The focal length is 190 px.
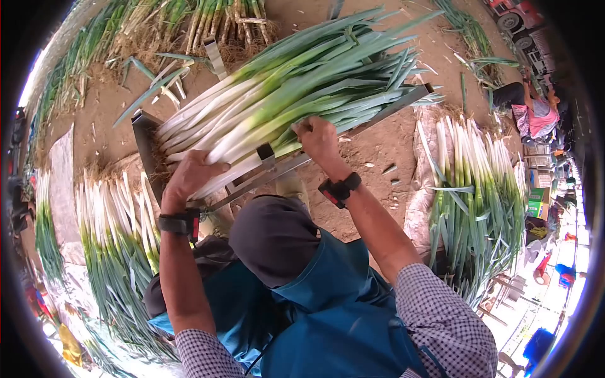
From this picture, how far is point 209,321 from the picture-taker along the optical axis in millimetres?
246

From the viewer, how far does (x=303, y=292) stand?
29.6 cm

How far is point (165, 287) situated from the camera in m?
0.23

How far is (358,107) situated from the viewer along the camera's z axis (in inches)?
16.00

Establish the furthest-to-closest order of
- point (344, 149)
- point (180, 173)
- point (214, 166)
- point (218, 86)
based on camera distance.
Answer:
point (344, 149)
point (218, 86)
point (214, 166)
point (180, 173)

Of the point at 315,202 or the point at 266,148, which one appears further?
the point at 315,202

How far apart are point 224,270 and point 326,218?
0.46 m

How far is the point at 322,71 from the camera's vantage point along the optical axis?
40.9 cm

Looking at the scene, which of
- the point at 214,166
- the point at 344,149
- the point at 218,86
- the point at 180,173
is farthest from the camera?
the point at 344,149

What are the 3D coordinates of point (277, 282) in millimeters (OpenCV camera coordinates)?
(-41, 154, 288)

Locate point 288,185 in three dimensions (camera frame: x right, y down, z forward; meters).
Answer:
(-0.047, -0.009, 0.703)

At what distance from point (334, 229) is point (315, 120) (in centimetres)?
50.6

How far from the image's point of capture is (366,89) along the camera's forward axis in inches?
16.16

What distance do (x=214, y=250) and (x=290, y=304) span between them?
0.965ft

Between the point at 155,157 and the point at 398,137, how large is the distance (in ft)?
3.18

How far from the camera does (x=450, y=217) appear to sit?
2.674 ft

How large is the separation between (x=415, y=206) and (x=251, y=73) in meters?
0.87

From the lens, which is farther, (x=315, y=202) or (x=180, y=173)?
(x=315, y=202)

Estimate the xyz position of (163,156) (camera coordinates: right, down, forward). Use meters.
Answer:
(-0.367, -0.085, 0.412)

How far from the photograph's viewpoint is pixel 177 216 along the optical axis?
0.28m

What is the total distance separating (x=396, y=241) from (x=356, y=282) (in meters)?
0.10

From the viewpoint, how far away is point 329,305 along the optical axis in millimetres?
302

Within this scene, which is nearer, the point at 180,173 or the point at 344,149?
the point at 180,173
